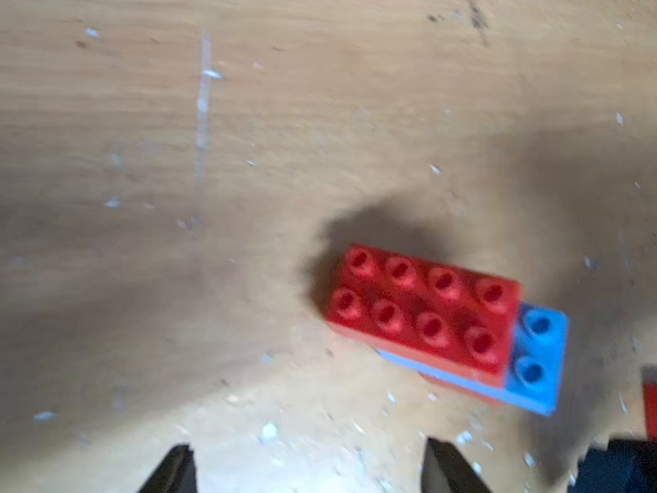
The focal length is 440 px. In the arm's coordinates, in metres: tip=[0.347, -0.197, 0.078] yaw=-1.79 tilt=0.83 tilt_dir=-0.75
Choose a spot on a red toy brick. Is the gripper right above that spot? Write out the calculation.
Red toy brick: pixel (433, 313)
Going straight down, the gripper lands at: (208, 410)
Error right in the image ~ 0.066 m
Error up in the image ~ 0.031 m
Image right, in the arm's axes = (cos(yaw), sin(yaw)) = (cos(-1.79), sin(-1.79)) = (-0.217, -0.976)
Image up, in the arm's axes = (-sin(yaw), cos(yaw)) = (0.976, -0.217)
Move = error right * image right + error up * image up = 0.066 * (-0.217, -0.976) + 0.031 * (0.976, -0.217) = (0.016, -0.071) m
Goal = tip + move = (0.347, -0.197) + (0.016, -0.071) = (0.363, -0.268) m
Length of the move = sqrt(0.016**2 + (-0.071)**2) = 0.073 m
Lined up (within 0.02 m)? 0.073 >= 0.02, so no
